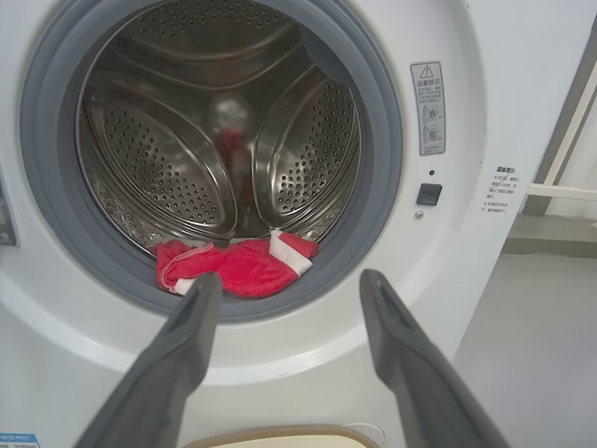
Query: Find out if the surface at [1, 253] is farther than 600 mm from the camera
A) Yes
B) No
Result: B)
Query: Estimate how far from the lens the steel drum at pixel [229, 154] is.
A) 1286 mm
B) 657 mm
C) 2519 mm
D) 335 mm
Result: B)
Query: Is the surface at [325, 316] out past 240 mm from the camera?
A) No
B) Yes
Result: B)
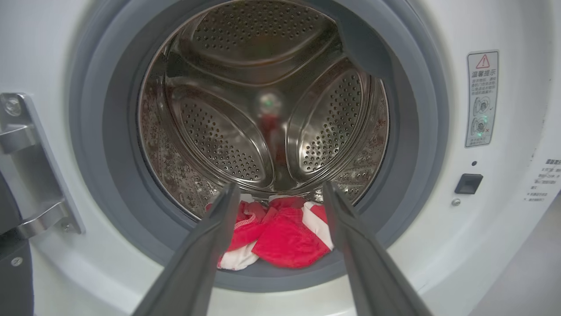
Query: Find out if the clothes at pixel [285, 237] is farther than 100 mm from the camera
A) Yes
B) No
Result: A)
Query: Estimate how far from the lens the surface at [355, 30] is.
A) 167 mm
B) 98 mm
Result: A)
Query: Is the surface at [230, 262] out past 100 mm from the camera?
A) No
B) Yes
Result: B)
